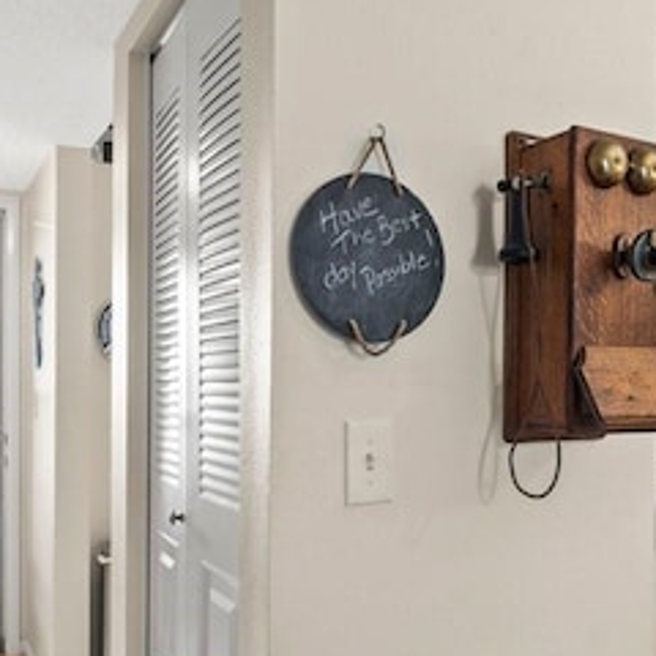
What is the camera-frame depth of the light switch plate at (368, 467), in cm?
130.3
